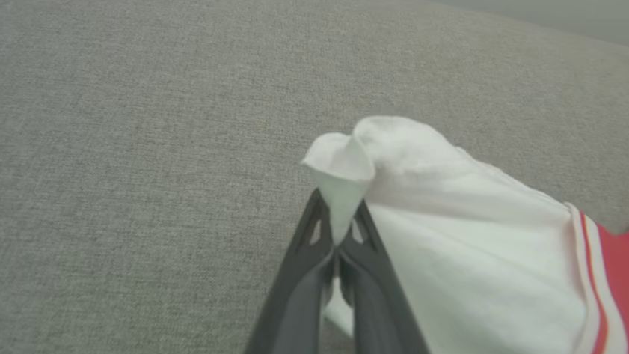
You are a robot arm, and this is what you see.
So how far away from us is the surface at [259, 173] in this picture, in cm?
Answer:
18.4cm
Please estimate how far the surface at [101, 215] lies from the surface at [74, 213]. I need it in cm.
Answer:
1.1cm
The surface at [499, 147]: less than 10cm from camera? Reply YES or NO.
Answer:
NO
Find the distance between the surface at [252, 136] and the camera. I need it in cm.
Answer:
19.7cm
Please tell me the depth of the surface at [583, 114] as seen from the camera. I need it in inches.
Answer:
10.7in
